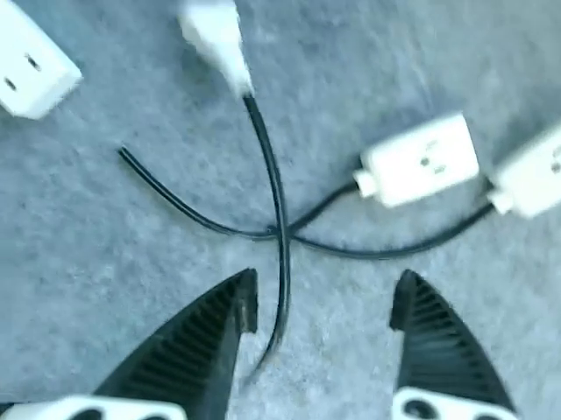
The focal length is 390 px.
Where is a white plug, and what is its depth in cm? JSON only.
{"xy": [427, 159], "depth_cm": 18.9}
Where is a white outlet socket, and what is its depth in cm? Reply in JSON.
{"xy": [527, 181], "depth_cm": 20.0}
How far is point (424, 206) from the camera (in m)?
0.212
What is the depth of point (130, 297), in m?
0.192
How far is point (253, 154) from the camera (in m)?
0.192
